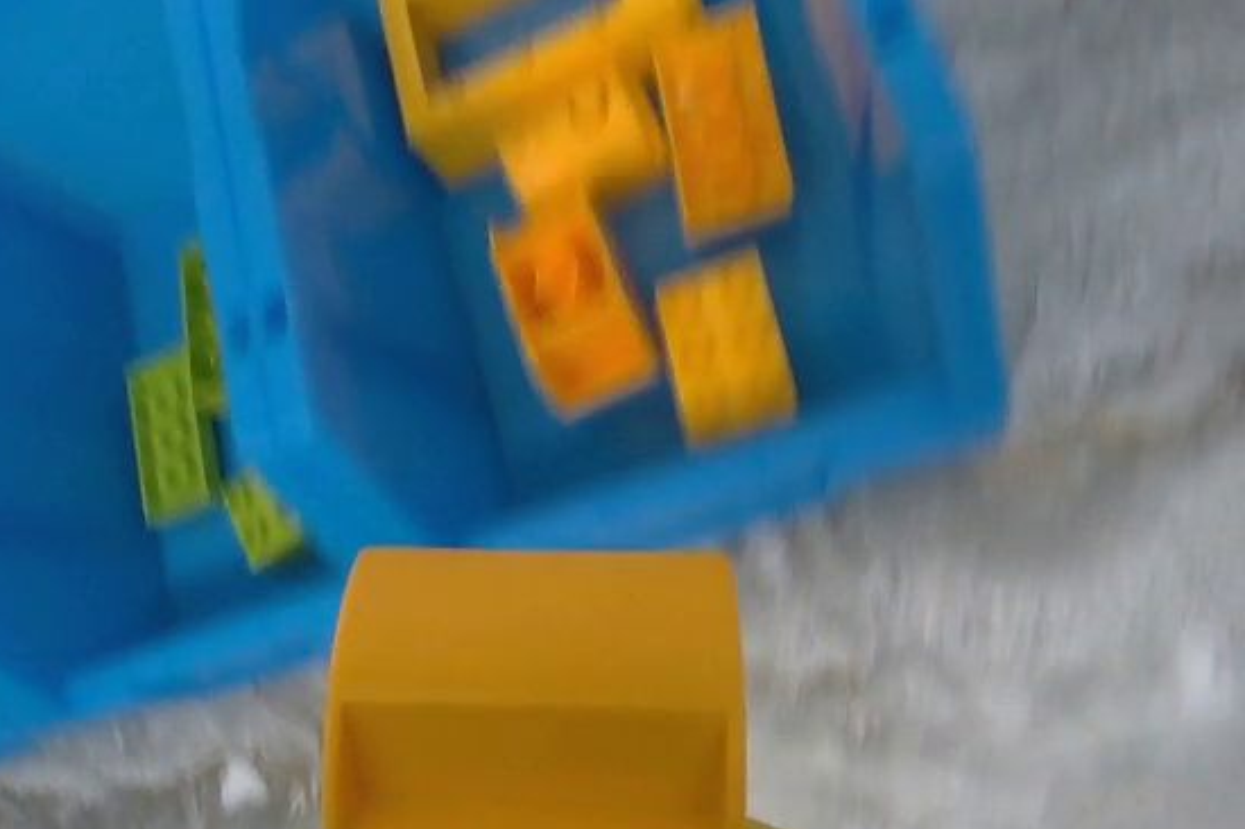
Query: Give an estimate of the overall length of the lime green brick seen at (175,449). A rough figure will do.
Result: Approximately 7cm
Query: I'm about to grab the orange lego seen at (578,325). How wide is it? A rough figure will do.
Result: Approximately 3cm
